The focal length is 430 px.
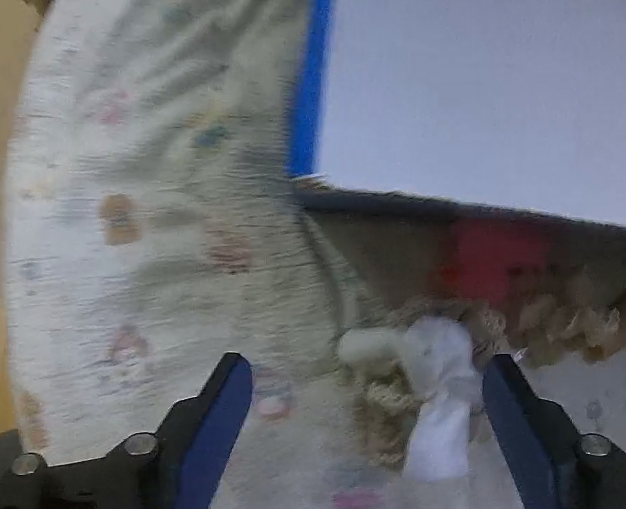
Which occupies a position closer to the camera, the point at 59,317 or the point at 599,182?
the point at 59,317

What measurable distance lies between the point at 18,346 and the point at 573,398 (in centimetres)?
28.8

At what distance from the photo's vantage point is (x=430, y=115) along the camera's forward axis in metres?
0.208

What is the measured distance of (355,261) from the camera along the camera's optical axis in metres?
0.198

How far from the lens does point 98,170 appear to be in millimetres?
203

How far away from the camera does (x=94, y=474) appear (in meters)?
0.068

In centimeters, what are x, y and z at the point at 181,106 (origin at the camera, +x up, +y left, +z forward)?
(7.9, 7.3, 21.4)

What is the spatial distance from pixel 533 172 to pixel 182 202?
0.184 metres

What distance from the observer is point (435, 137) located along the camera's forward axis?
20.7 cm

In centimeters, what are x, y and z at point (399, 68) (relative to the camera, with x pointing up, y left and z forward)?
(9.9, -4.4, 20.9)

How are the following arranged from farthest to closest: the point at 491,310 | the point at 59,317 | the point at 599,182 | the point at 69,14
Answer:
the point at 69,14
the point at 599,182
the point at 59,317
the point at 491,310

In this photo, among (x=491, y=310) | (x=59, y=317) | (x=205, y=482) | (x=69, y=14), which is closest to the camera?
(x=205, y=482)

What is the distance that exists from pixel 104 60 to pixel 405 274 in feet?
0.710

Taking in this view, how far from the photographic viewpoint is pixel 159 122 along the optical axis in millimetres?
211

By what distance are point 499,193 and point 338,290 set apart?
0.098 meters

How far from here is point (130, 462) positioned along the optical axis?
0.234 feet

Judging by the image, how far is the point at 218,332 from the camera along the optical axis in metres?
0.191

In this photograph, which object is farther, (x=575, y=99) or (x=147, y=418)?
(x=575, y=99)

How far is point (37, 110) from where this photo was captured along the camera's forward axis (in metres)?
0.221

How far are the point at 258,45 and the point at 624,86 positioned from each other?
231 millimetres

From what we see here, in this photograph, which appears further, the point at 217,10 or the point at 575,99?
the point at 217,10

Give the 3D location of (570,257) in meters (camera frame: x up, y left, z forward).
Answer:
(-0.002, -0.137, 0.199)

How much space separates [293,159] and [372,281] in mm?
108
